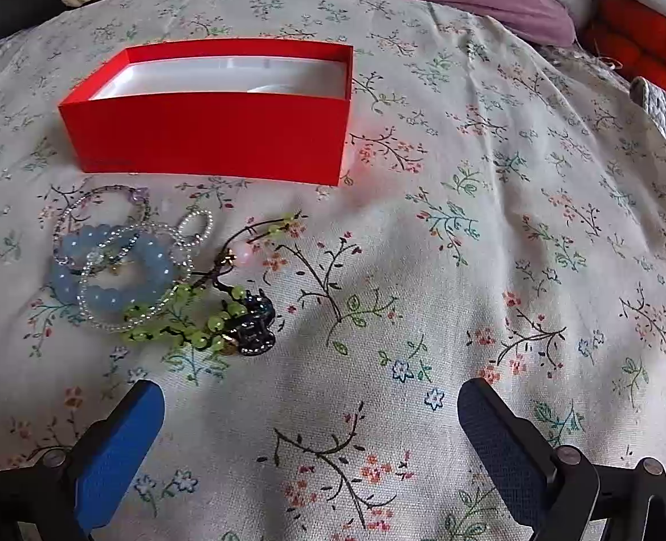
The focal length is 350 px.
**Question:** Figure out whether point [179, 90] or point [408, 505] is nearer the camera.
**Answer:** Point [408, 505].

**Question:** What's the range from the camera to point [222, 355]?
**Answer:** 134 millimetres.

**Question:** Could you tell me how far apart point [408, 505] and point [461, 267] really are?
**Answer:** 114 millimetres.

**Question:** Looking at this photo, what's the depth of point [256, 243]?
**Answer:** 165 millimetres.

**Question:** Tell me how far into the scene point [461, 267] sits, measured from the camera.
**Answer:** 170 millimetres.

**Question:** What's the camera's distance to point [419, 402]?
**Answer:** 130 millimetres.

